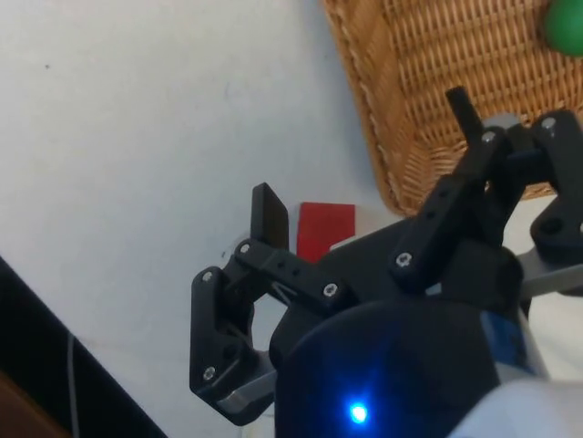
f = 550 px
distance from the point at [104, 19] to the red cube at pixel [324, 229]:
230 mm
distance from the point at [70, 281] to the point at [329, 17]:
412 mm
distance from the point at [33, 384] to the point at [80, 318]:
191 mm
